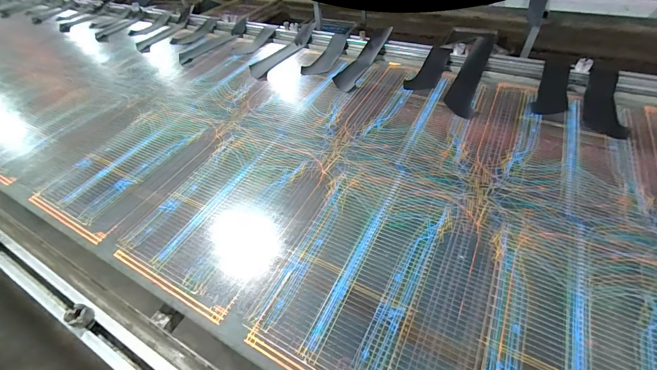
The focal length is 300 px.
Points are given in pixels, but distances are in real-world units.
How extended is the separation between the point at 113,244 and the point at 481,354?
76.4cm

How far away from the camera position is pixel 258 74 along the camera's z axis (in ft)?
3.575

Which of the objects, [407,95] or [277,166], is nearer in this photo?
[277,166]

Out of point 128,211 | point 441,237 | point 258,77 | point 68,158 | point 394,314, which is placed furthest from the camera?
point 258,77

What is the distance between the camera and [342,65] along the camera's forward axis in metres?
1.102

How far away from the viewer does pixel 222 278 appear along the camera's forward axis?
600 millimetres

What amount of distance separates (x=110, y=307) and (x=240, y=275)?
0.255 metres

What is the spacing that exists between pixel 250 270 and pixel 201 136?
47.7 cm

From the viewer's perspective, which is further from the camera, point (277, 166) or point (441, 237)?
point (277, 166)

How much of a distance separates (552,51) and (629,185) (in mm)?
1712

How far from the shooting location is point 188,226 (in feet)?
2.247

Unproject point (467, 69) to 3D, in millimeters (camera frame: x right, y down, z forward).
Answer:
(470, -390, 1005)

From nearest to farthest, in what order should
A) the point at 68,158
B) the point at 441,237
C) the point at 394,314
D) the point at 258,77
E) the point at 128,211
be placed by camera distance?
the point at 394,314 < the point at 441,237 < the point at 128,211 < the point at 68,158 < the point at 258,77

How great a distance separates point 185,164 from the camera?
2.661ft

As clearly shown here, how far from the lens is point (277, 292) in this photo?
1.881ft

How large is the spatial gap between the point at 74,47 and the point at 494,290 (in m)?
1.997

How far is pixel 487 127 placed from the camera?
0.833 meters

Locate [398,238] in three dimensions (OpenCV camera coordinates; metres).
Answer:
(0.149, 0.114, 0.631)

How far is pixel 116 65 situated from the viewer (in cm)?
121.1

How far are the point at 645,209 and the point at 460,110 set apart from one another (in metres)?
0.464

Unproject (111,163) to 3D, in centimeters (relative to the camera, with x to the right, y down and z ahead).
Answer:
(-60.5, -6.1, 83.2)

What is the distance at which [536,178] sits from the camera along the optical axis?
70.3 centimetres

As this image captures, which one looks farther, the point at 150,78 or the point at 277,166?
the point at 150,78
